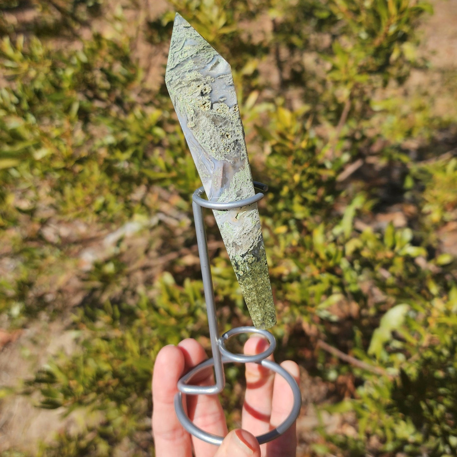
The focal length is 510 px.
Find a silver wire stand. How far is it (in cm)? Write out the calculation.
Position in the image: (220, 340)
Edges: (202, 188), (220, 442)
Apparent span = √((220 - 202)² + (442 - 188)²) = 255 px
Real span ≈ 13.1 cm
Distance from the camera = focal length · real span / apparent span = 510 · 13.1 / 255 = 26.2 cm
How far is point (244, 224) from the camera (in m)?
0.24
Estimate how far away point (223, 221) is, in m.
0.24
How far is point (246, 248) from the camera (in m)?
0.24
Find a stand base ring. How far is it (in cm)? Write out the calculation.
Position in the image: (260, 437)
Edges: (178, 417), (300, 397)
Apparent span = √((300 - 178)² + (417 - 397)²) = 124 px
Real span ≈ 6.3 cm
Distance from the camera = focal length · real span / apparent span = 510 · 6.3 / 124 = 25.9 cm
